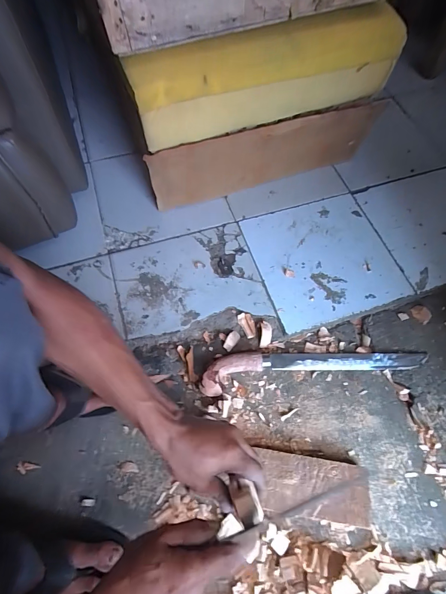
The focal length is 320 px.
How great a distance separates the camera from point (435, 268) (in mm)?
680

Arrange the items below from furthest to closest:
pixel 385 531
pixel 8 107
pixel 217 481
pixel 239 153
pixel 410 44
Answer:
1. pixel 410 44
2. pixel 239 153
3. pixel 385 531
4. pixel 8 107
5. pixel 217 481

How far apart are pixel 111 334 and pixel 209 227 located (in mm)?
411

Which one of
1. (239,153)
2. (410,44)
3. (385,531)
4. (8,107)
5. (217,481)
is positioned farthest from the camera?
(410,44)

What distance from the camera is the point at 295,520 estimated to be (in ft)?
1.598

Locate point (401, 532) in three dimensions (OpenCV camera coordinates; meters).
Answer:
(0.271, 0.358, 0.483)

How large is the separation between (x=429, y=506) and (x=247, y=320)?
16.36 inches

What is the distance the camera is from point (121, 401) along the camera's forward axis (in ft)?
1.182

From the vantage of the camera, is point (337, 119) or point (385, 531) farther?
point (337, 119)

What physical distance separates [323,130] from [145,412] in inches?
25.86

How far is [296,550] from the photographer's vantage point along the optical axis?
46.5 centimetres

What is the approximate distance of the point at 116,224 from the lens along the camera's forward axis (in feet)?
2.351

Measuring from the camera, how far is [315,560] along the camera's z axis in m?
0.450

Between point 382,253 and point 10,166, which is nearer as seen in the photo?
point 10,166

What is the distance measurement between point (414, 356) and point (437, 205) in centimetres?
39.1

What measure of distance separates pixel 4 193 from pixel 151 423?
41.8 cm

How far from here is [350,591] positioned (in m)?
0.443

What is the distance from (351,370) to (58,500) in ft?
1.770

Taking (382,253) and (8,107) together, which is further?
(382,253)

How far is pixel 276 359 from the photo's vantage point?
598 mm

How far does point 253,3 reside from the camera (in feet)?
1.466

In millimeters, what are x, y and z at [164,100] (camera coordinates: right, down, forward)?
(-95, -315, 510)

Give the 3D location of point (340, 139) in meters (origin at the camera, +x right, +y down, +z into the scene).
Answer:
(0.263, -0.352, 0.709)
